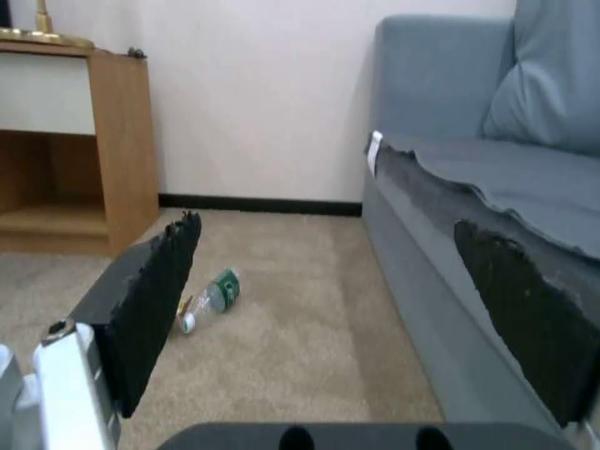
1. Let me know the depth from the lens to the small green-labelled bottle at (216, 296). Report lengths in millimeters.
about 714mm
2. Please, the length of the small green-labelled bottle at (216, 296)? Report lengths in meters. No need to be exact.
about 0.16m
